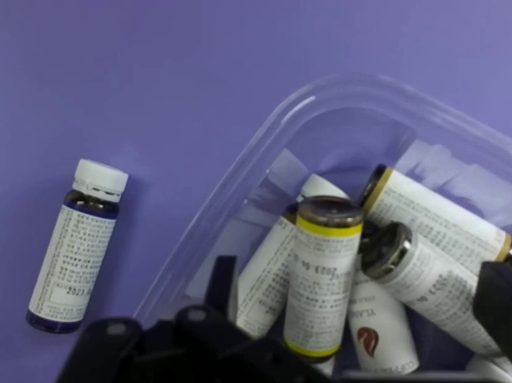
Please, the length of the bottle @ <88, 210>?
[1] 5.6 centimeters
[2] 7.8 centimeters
[2]
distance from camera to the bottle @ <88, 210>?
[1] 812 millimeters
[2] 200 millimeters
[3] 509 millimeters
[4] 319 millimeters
[2]
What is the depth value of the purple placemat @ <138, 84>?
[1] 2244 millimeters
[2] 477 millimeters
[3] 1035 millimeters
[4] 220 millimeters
[4]
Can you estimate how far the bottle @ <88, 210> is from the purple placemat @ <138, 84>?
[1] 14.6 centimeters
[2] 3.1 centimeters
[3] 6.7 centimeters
[3]
